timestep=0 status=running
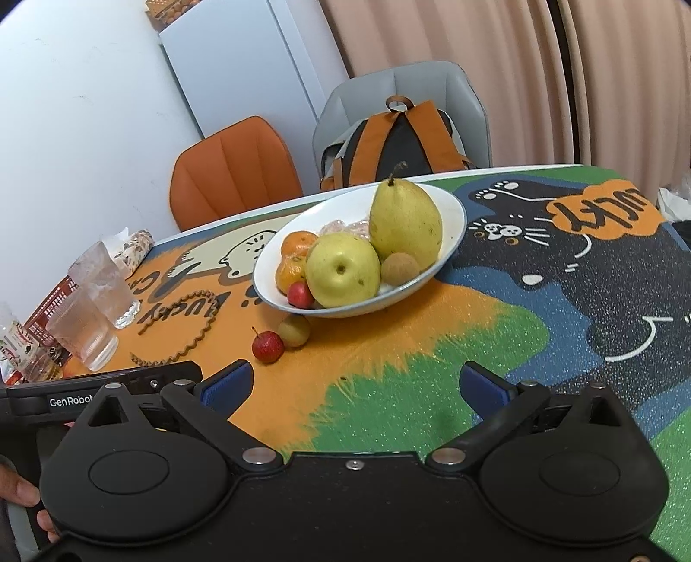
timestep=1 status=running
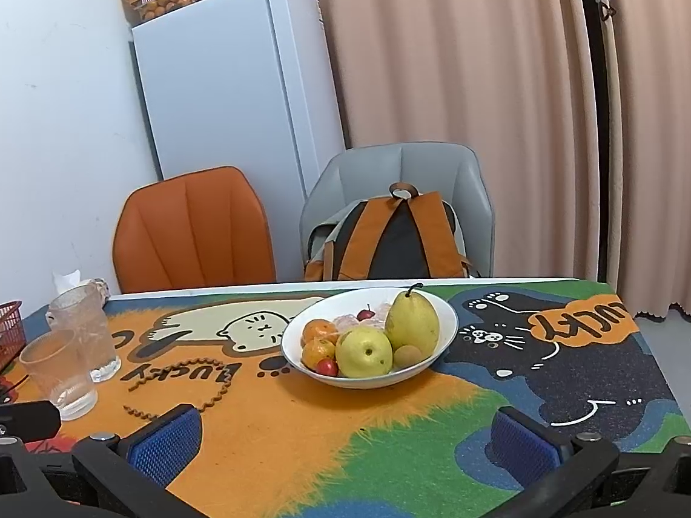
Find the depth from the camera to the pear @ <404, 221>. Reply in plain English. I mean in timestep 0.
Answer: Estimated at 23.1 centimeters.
